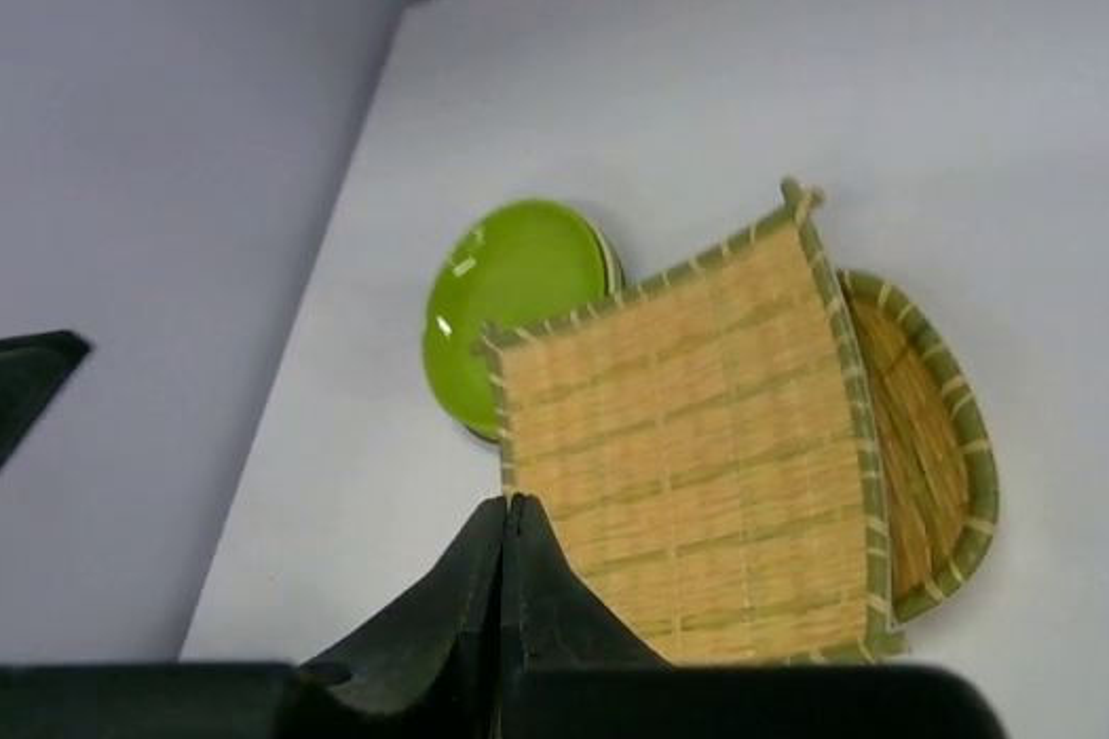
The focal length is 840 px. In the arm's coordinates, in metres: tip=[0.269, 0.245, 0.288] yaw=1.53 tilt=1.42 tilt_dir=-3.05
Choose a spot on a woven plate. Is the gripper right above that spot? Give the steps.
Woven plate: pixel (696, 457)
Where the gripper would land: (965, 696)
Error right in the image ≈ -0.093 m
Error up in the image ≈ 0.123 m
Image right, in the arm's axes = (cos(yaw), sin(yaw)) = (cos(1.53), sin(1.53)) = (0.041, 0.999)
Image up, in the arm's axes = (-sin(yaw), cos(yaw)) = (-0.999, 0.041)
Move = error right · image right + error up · image up = -0.093 · (0.041, 0.999) + 0.123 · (-0.999, 0.041) = (-0.127, -0.088) m
New position = tip + move = (0.269, 0.245) + (-0.127, -0.088) = (0.142, 0.157) m
Length of the move = √((-0.127)² + (-0.088)²) = 0.155 m
Lined up (within 0.02 m)? 0.155 ≥ 0.02, so no
